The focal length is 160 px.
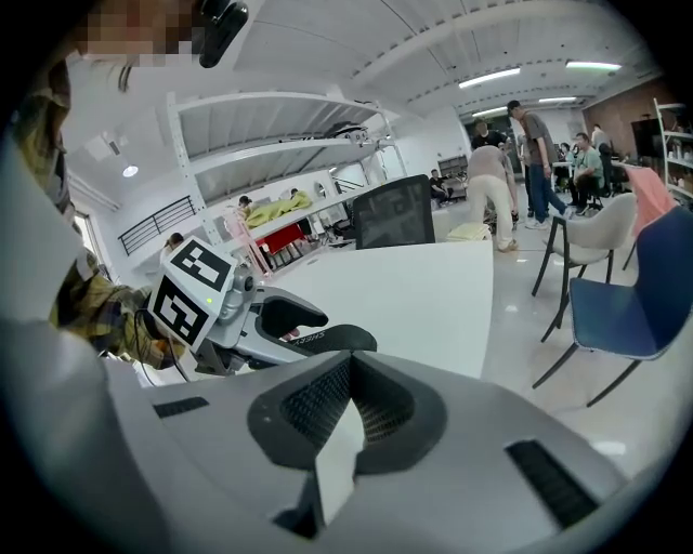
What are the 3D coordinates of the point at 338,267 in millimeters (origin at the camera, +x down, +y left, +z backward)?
(-14, 42, -598)

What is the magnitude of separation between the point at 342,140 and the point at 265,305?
141.6cm

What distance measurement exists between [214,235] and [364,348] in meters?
0.836

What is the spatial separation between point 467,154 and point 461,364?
582.8 centimetres

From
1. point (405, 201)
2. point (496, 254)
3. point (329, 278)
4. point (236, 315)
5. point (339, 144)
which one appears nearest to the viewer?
point (236, 315)

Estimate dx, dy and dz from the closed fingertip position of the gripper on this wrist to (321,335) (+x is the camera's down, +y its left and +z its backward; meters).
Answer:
(0.034, 0.032, -0.103)

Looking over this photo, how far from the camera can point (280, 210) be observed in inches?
36.27

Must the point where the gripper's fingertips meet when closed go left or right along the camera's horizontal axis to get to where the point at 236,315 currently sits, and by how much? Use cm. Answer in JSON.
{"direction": "left", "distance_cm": 10.6}

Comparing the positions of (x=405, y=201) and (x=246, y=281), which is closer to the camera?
(x=246, y=281)

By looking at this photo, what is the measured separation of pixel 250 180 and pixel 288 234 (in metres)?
2.150

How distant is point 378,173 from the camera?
80.82 inches

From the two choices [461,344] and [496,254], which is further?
[496,254]

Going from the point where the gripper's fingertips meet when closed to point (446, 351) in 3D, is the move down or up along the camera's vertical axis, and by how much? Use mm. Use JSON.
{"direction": "down", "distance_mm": 50}

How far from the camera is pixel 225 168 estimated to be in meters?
0.671

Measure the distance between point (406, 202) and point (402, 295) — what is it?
618mm

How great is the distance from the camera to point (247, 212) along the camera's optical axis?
1.097 m

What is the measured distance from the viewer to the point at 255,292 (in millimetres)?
183

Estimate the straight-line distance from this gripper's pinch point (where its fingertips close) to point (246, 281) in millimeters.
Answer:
126

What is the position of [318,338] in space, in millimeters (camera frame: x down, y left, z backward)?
(89, 41, -207)

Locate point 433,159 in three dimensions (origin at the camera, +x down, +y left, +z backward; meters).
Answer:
(-3.410, -2.547, -4.080)

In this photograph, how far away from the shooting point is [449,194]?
424.6 cm

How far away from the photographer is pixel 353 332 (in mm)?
210

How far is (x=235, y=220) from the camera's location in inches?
27.92

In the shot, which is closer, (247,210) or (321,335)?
(321,335)

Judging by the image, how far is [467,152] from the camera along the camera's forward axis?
11.390 ft

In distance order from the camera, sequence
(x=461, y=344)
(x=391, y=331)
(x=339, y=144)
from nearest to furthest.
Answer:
(x=461, y=344), (x=391, y=331), (x=339, y=144)

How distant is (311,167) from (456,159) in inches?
185.64
